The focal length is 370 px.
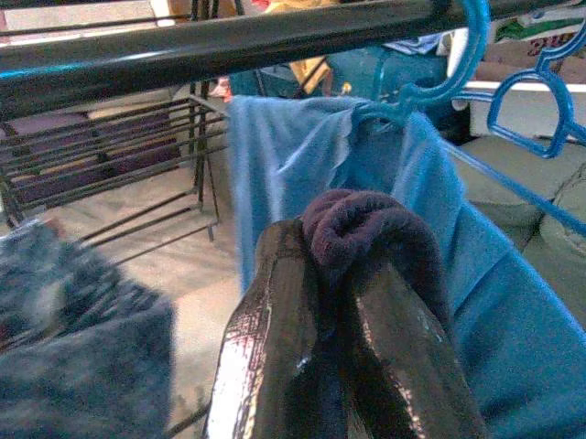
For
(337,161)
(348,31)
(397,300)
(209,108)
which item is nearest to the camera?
(397,300)

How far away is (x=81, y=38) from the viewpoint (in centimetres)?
11.4

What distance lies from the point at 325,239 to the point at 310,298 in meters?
0.011

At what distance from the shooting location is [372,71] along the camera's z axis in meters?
0.718

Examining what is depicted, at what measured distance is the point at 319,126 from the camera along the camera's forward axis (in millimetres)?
233

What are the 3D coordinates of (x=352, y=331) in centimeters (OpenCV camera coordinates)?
(0.9, 1.9, 6.3)

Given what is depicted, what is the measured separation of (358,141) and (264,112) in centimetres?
8.0

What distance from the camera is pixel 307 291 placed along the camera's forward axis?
0.065 metres

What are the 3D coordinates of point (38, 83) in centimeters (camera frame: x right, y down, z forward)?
(-7.5, -3.9, 10.7)

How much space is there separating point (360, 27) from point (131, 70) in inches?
3.90

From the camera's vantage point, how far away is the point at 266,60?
146 millimetres

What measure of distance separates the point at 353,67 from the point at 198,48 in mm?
675

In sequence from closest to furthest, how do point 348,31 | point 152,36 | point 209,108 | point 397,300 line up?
point 397,300 < point 152,36 < point 348,31 < point 209,108

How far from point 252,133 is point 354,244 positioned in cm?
21.8

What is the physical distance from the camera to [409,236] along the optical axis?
0.078 meters

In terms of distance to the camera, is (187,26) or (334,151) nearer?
(187,26)

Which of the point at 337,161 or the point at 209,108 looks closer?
the point at 337,161

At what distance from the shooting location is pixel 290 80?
853 millimetres

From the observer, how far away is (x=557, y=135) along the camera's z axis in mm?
262

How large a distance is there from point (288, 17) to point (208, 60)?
3.9cm

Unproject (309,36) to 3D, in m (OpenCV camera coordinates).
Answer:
(0.004, -0.074, 0.151)

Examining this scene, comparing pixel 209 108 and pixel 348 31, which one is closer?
pixel 348 31

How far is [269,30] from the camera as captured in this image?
0.466 ft
